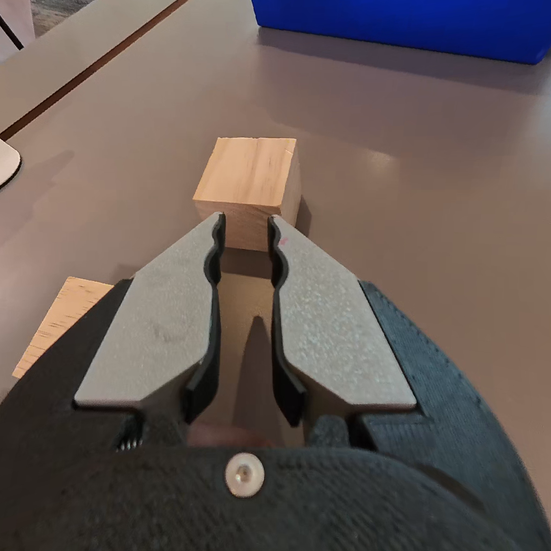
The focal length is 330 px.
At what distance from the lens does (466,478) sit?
5.9 centimetres

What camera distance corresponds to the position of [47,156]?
288 mm

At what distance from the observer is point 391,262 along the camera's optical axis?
0.200 meters

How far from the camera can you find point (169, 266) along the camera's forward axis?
0.098 metres

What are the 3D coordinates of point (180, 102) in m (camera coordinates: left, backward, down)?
(0.094, -0.298, -0.171)

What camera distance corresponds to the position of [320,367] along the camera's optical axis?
7.4 centimetres

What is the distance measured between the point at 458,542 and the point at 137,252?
222mm

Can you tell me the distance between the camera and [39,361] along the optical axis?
6.9 centimetres

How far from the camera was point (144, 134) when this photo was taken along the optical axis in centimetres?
28.4

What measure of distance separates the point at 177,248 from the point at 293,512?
0.257 ft

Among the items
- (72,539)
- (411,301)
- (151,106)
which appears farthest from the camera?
(151,106)

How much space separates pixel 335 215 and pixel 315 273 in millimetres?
129

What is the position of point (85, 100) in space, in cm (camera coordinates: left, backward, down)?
(20.7, -32.3, -19.2)

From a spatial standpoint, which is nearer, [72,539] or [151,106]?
[72,539]

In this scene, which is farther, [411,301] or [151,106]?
[151,106]

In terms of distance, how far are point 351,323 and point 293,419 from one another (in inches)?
1.05

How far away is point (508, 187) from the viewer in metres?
0.212

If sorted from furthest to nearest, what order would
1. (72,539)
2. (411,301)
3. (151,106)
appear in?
1. (151,106)
2. (411,301)
3. (72,539)

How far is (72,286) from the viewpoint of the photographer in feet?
0.521

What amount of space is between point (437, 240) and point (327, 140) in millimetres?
112

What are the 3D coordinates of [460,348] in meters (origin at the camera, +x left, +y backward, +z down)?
(-0.091, -0.175, 0.034)

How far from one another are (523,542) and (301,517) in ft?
0.105

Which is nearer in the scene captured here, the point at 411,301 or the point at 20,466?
the point at 20,466
